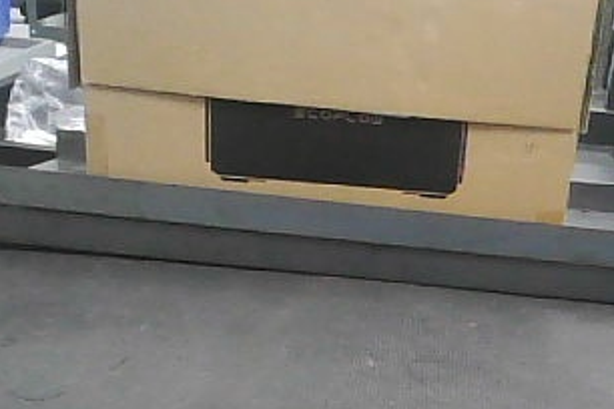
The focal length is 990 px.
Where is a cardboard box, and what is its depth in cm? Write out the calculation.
Position in the image: (265, 61)
Endpoints: (78, 39), (587, 95)
Span in the image = sqrt((587 - 78)^2 + (95 - 39)^2) = 512 px
True span: about 43.9 cm
Distance = focal length * true span / span in the image = 990 * 43.9 / 512 = 84.9 cm
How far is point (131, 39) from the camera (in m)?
0.85
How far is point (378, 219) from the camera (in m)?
0.90
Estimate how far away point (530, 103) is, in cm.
88.3
